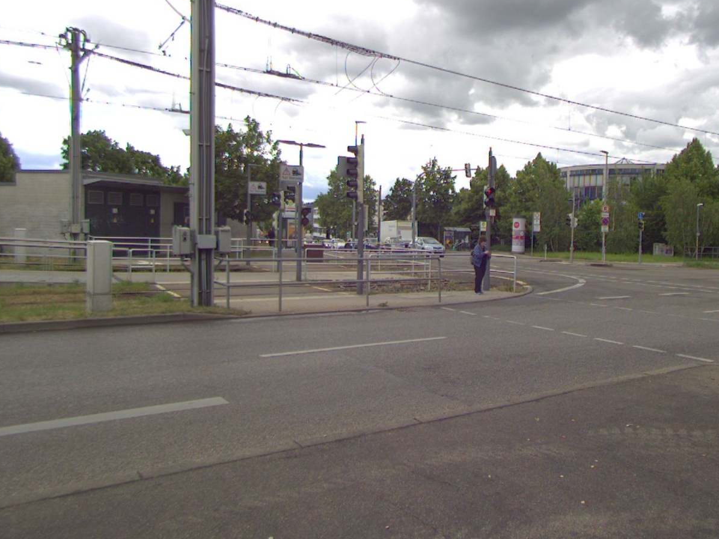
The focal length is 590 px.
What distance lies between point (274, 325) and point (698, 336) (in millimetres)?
6555

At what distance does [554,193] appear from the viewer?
2350 inches

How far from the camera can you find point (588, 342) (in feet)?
27.4

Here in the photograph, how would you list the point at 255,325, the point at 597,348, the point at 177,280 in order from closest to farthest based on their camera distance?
the point at 597,348
the point at 255,325
the point at 177,280

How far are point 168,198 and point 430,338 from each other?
90.9 ft

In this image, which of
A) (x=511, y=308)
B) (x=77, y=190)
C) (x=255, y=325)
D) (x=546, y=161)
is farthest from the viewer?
(x=546, y=161)

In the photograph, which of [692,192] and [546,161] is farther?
[546,161]

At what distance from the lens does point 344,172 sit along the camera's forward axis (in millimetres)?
14999

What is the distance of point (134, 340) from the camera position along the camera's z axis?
26.7 feet

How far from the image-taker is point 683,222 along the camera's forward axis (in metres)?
53.9

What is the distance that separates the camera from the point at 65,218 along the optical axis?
2258cm

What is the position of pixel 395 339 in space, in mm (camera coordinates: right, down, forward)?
(513, 948, 8347)

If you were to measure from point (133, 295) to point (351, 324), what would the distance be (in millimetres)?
5883

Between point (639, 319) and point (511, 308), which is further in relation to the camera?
point (511, 308)

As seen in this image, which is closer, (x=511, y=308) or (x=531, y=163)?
(x=511, y=308)

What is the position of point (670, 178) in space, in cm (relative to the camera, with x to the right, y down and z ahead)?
(2959, -834, 5446)

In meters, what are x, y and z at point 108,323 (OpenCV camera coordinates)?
(-3.93, 0.81, 9.56)

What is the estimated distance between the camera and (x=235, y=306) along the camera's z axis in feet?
35.9

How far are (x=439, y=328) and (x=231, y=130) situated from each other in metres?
24.9

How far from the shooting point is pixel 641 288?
1769 centimetres

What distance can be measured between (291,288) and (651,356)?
9872mm

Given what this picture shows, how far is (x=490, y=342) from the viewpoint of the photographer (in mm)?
8212

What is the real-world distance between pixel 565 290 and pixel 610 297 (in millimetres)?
2027
